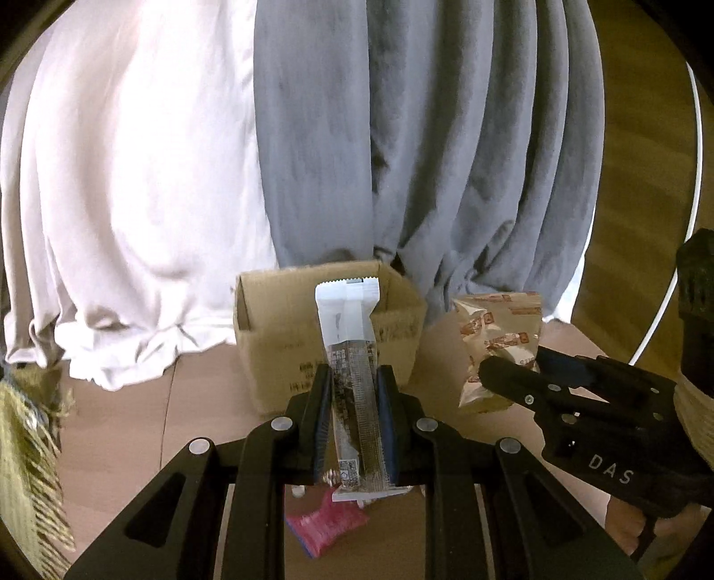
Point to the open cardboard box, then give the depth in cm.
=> (276, 330), 27.3 cm
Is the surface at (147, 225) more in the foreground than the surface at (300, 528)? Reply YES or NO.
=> NO
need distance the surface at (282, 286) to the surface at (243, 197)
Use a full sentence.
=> The Euclidean distance from the surface at (282, 286) to the surface at (243, 197) measures 14.4 cm.
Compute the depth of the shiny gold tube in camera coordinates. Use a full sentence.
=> I don't see a shiny gold tube.
